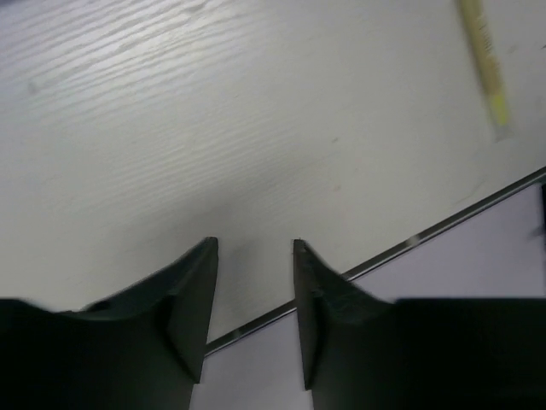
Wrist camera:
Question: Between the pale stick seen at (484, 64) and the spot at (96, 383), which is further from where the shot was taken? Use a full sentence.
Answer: Of the spot at (96, 383) and the pale stick seen at (484, 64), the one farther from the camera is the pale stick seen at (484, 64).

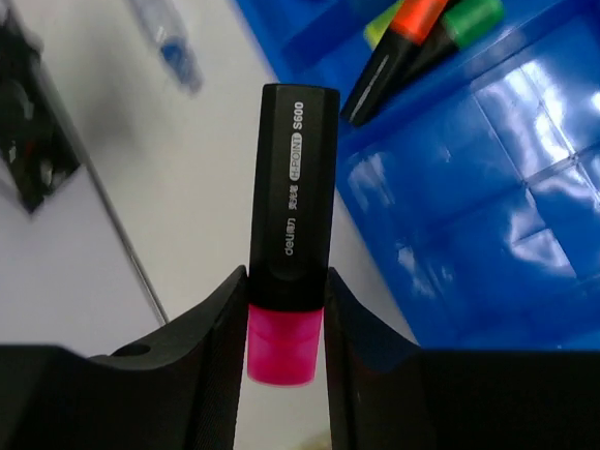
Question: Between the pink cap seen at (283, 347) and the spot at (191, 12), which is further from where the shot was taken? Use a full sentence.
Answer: Of the spot at (191, 12) and the pink cap seen at (283, 347), the one farther from the camera is the spot at (191, 12).

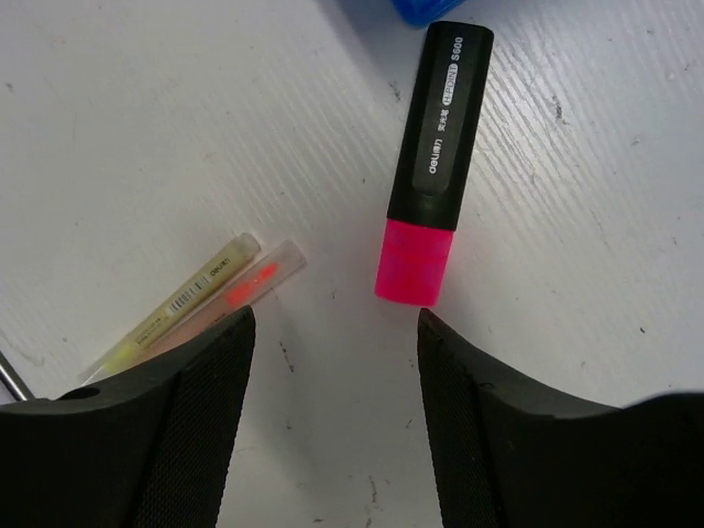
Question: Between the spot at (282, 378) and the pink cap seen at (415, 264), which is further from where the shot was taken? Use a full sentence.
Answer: Of the pink cap seen at (415, 264) and the spot at (282, 378), the one farther from the camera is the spot at (282, 378).

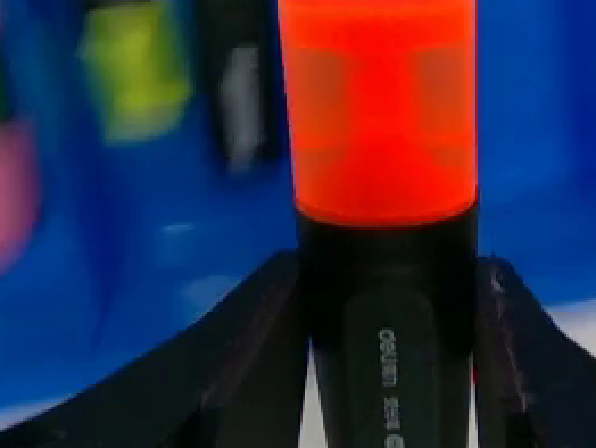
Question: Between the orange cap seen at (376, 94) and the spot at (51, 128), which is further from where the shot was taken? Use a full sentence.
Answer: Of the spot at (51, 128) and the orange cap seen at (376, 94), the one farther from the camera is the spot at (51, 128).

